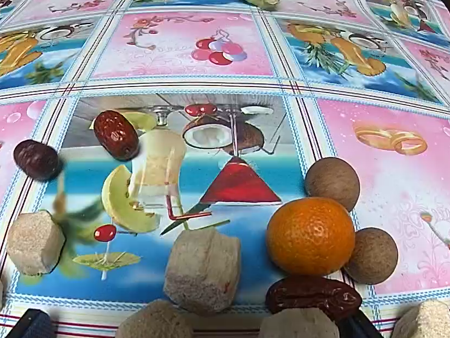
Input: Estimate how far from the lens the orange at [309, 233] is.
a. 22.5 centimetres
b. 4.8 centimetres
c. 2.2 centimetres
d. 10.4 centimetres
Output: d
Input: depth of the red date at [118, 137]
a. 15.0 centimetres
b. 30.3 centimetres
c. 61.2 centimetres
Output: a
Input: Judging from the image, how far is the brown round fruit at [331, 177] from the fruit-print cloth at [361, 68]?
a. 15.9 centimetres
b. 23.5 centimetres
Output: a
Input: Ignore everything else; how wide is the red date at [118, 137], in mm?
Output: 17 millimetres
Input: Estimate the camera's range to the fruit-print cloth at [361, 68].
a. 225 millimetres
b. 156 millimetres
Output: a
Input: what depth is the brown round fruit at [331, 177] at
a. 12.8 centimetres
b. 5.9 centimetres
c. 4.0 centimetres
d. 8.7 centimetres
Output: a
